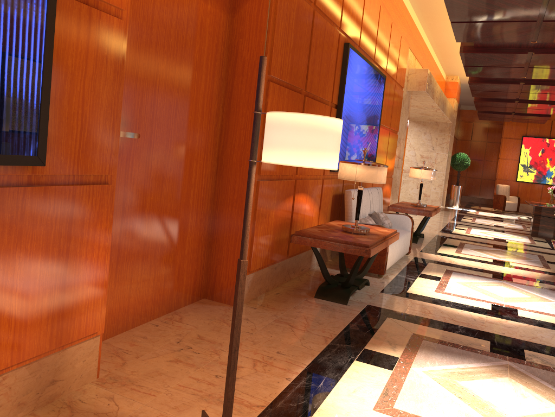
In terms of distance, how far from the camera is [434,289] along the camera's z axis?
5164mm

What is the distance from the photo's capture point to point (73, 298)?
7.41 feet

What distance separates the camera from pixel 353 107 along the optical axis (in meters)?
5.86

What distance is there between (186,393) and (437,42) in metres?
10.5

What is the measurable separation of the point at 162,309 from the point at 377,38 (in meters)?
4.86

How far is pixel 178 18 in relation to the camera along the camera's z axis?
328cm

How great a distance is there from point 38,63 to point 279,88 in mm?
2361

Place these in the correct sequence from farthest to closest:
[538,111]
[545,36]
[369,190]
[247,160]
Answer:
[538,111] → [545,36] → [369,190] → [247,160]

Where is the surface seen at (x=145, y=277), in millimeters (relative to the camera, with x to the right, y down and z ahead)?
(-910, 605, 3312)

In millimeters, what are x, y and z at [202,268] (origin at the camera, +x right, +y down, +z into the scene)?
(-617, 655, 3977)

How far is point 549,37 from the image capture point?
673 centimetres

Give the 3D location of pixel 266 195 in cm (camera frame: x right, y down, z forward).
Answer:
(-9, 5, 405)

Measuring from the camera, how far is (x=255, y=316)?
375 centimetres

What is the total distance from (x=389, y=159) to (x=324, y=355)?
230 inches

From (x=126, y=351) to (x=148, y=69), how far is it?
69.0 inches

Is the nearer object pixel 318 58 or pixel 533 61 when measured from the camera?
pixel 318 58

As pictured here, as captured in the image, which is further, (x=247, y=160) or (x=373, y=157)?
(x=373, y=157)

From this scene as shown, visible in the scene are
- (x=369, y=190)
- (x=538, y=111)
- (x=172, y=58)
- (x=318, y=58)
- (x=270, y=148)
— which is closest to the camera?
(x=270, y=148)

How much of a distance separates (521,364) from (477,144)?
19.1 m

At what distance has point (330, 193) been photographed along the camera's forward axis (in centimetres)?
563

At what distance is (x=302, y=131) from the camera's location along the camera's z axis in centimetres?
173

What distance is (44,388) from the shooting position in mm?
2229

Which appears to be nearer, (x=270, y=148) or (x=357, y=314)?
(x=270, y=148)
